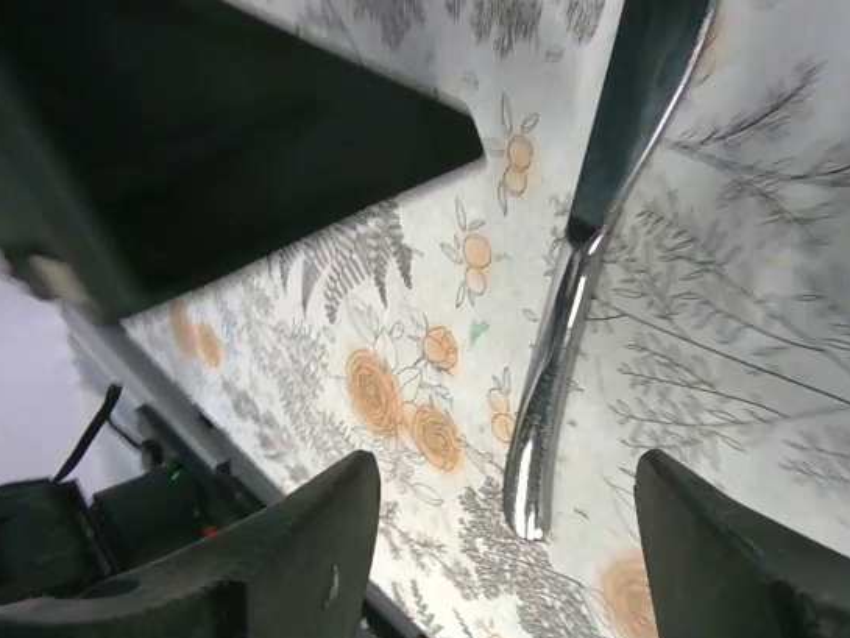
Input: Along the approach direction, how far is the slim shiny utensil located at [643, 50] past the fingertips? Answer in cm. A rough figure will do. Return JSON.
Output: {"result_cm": 8}
